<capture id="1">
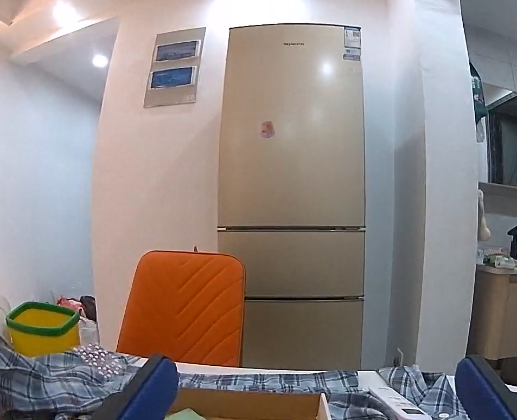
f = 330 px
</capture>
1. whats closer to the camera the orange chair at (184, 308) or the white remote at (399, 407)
The white remote, it seems.
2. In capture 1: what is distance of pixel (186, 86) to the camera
I'd say 177.9 cm.
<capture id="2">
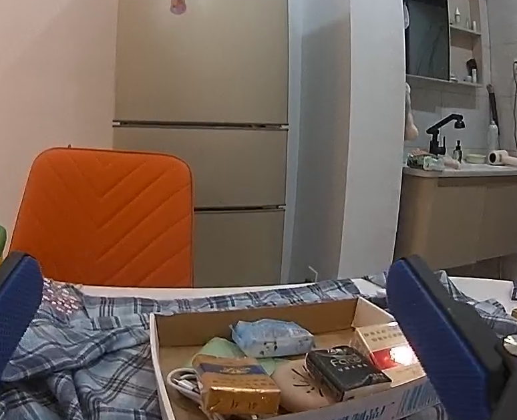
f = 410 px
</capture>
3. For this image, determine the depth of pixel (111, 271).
72.4 cm, roughly.
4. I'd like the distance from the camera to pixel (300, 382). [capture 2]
About 32.9 cm from the camera.
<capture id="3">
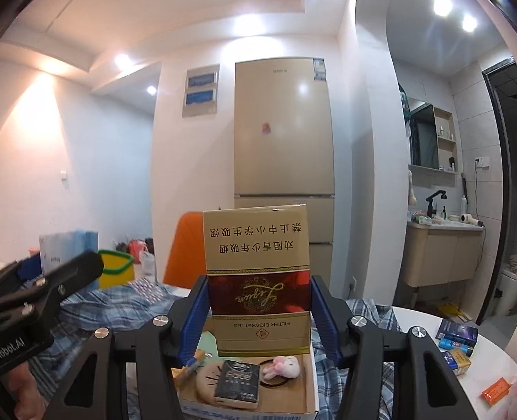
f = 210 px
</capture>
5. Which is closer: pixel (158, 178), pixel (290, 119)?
The closer one is pixel (290, 119).
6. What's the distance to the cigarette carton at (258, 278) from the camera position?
I'd say 10.4 cm.
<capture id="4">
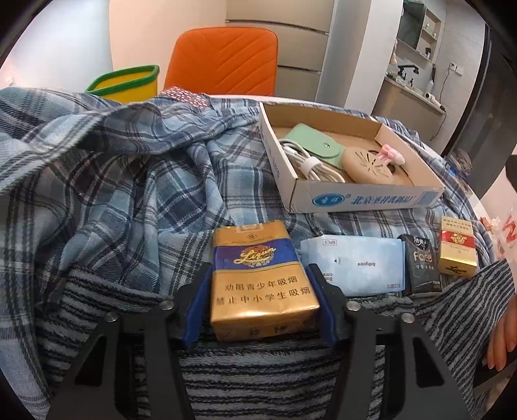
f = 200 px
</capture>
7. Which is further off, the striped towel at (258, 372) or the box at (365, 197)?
The box is further.
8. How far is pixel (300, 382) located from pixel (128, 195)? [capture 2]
Best guess: 51.6 cm.
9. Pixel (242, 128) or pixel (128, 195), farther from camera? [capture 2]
It would be pixel (242, 128).
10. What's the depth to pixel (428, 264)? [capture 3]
Estimated at 102.6 cm.
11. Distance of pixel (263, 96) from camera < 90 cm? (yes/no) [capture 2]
no
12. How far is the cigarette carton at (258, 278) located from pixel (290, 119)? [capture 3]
It comes to 107.8 cm.
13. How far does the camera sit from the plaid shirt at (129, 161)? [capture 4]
The depth is 18.2 cm.
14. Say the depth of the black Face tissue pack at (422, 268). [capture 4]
Around 13.3 cm.
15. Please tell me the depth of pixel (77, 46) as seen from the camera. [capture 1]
Approximately 221.1 cm.
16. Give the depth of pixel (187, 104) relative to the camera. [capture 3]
Looks like 163.9 cm.
